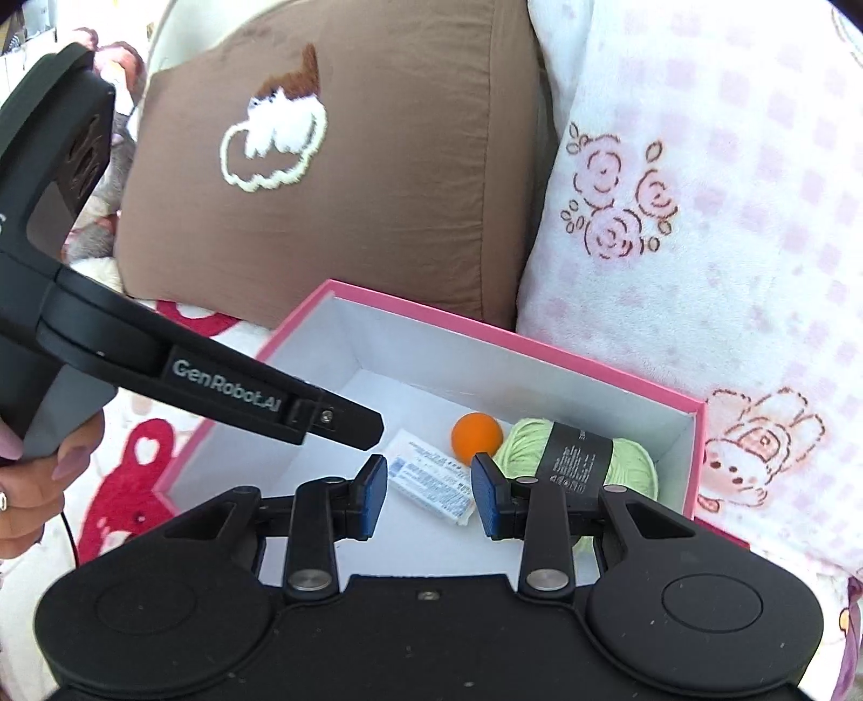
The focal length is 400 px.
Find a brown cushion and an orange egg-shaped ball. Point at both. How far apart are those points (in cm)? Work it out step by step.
Brown cushion: pixel (378, 189), depth ≈ 26.8 cm
Orange egg-shaped ball: pixel (476, 430), depth ≈ 29.2 cm
Difference across the image ≈ 18.9 cm
Depth difference = 29.2 − 26.8 = 2.4 cm
Total distance = √(difference across the image² + depth difference²) = √(18.9² + 2.4²) = 19.1 cm
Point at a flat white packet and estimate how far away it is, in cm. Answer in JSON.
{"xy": [432, 480], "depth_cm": 29.0}
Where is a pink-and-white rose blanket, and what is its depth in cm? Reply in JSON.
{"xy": [701, 216], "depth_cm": 18.0}
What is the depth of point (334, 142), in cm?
25.6
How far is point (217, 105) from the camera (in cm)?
29.4
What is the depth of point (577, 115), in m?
0.194
